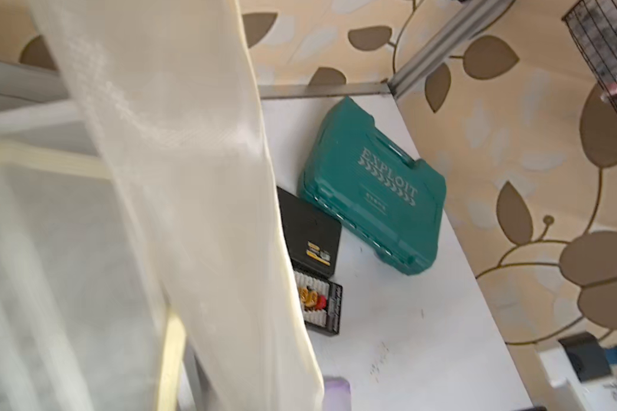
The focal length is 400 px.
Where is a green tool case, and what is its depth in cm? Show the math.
Position in the image: (383, 191)
Endpoints: (316, 141), (438, 234)
Apparent size = sqrt((438 - 316)^2 + (234 - 141)^2) = 153 px
Actual size: about 23.8 cm
Depth = focal length * actual size / apparent size = 400 * 23.8 / 153 = 62.2 cm
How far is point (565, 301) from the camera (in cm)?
67.5
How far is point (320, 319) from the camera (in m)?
0.517
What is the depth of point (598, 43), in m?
0.451
